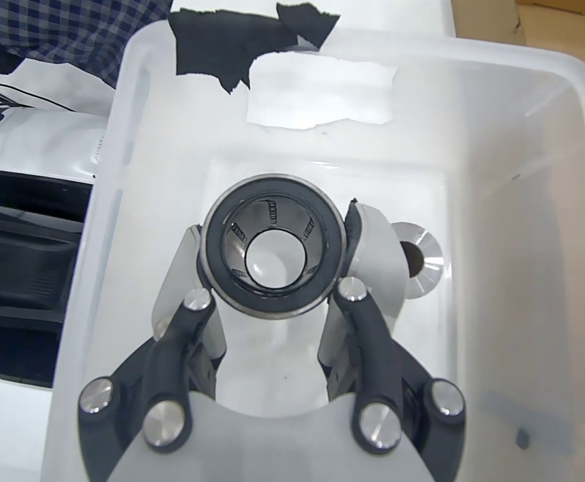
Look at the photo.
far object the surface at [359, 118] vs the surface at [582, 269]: the surface at [359, 118]
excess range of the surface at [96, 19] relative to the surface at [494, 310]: 204 mm
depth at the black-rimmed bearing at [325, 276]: 103 mm
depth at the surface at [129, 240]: 119 mm
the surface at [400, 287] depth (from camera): 100 mm
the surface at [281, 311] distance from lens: 101 mm
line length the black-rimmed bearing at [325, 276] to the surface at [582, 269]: 100 mm
